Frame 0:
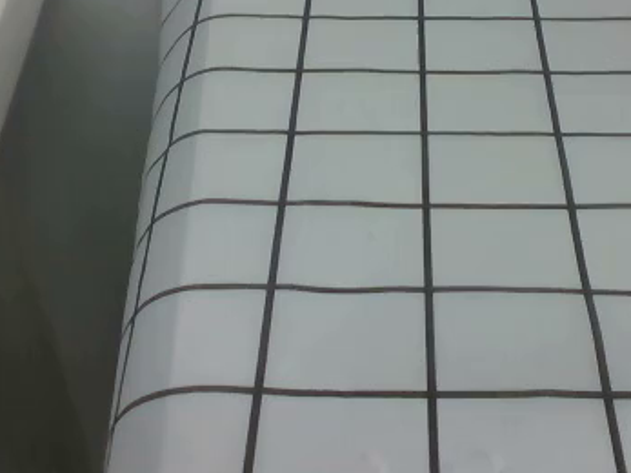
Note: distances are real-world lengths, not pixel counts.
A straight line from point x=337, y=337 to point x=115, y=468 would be 7 centimetres long.
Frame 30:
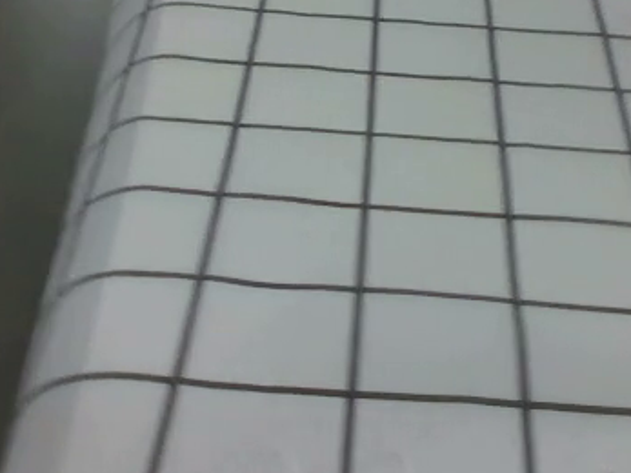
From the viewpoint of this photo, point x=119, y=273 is 34 centimetres away.
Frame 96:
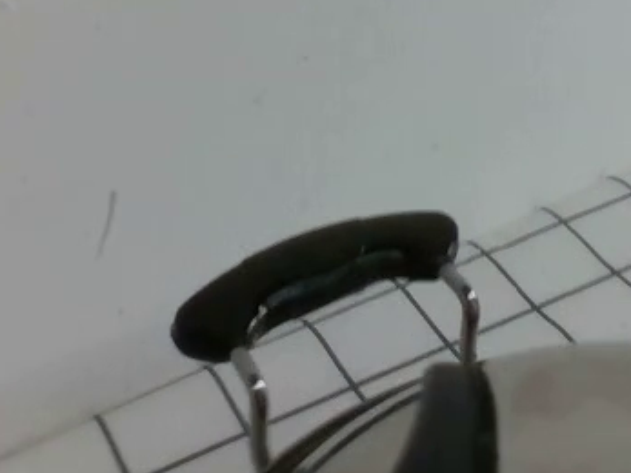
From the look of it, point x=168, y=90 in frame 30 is 41 centimetres from the camera.
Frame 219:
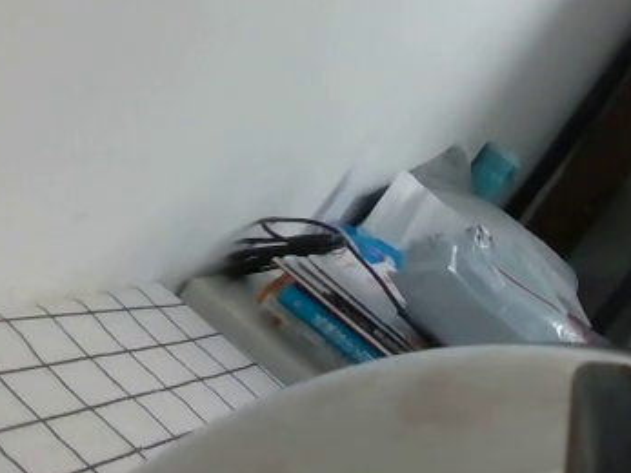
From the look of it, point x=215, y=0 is 63 centimetres from the camera.
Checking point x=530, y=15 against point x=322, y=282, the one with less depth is point x=322, y=282.
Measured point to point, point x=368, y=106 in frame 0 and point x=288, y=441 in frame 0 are 15 centimetres apart.
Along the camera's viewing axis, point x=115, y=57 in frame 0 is 62 centimetres out.
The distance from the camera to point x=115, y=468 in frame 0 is 30 centimetres.
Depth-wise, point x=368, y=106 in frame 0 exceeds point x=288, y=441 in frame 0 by 11 centimetres.
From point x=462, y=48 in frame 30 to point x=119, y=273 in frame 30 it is 18 centimetres.
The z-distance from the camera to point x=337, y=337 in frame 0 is 33 centimetres.
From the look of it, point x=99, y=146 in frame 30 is 40 centimetres from the camera.
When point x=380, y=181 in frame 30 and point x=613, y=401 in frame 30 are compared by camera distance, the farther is point x=380, y=181 in frame 30.
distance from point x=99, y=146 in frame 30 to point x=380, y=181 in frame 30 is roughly 10 centimetres
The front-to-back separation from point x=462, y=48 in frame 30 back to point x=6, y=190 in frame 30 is 24 centimetres.
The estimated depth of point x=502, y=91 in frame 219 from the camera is 136 centimetres.
